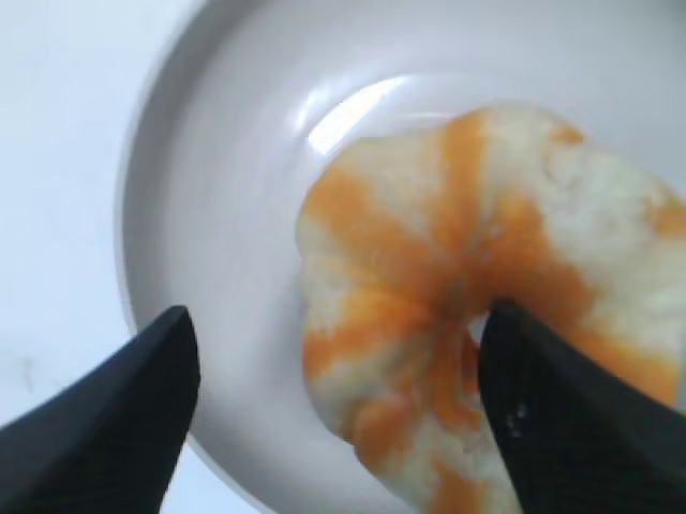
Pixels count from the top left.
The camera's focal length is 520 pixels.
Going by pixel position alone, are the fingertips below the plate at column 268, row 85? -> yes
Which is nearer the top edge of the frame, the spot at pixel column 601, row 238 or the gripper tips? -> the spot at pixel column 601, row 238
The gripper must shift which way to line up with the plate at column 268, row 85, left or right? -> left
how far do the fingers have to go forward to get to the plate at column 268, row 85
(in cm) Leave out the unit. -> 10.7
